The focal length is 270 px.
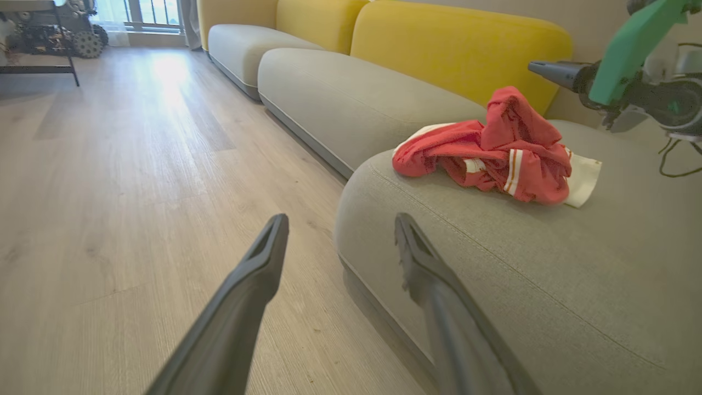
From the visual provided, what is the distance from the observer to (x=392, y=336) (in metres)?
0.59

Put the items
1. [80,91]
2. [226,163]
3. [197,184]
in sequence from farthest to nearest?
[80,91] → [226,163] → [197,184]

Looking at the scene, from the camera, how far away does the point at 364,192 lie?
0.51 m

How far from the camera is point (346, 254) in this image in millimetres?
578

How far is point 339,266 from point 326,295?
0.316 feet

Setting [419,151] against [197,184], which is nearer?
[419,151]

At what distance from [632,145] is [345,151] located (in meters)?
0.98

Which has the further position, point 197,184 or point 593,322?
point 197,184

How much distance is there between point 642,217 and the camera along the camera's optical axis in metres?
0.43

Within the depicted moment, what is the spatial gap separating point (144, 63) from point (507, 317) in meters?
2.90

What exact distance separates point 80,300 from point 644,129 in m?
1.87

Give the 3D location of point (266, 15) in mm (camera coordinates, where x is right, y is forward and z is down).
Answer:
(-742, 2407, -1583)

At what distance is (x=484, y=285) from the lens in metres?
0.35

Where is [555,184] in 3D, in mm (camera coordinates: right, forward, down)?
(298, 378, -7)

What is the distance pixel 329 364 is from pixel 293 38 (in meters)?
1.98

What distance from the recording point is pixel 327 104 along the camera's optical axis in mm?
1006

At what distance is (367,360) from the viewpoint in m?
0.54

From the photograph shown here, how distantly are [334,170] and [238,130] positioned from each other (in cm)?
57.5

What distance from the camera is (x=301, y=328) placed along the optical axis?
0.57 meters

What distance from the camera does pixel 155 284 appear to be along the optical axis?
23.91 inches

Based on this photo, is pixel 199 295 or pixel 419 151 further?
pixel 199 295

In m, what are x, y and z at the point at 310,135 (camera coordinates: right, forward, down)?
(-0.167, 1.169, -0.232)

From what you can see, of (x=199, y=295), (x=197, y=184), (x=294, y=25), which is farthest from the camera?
(x=294, y=25)
